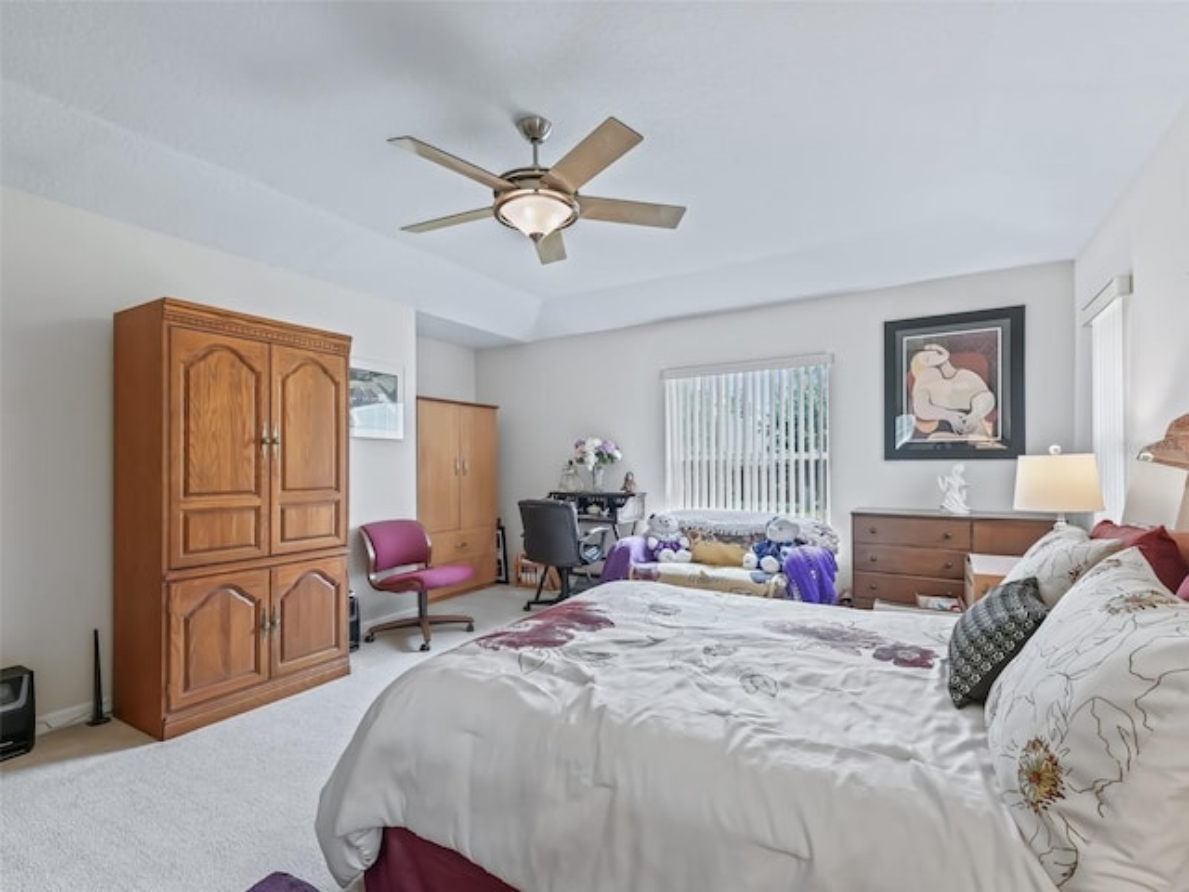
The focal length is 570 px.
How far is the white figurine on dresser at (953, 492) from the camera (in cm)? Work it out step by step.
Endpoints: (956, 463), (963, 515)
Actual span ≈ 36.0 cm
Span in pixels = sqrt((963 - 956)^2 + (515 - 463)^2) = 52 px
Depth = focal length * actual span / span in pixels = 570 * 36.0 / 52 = 394.6 cm
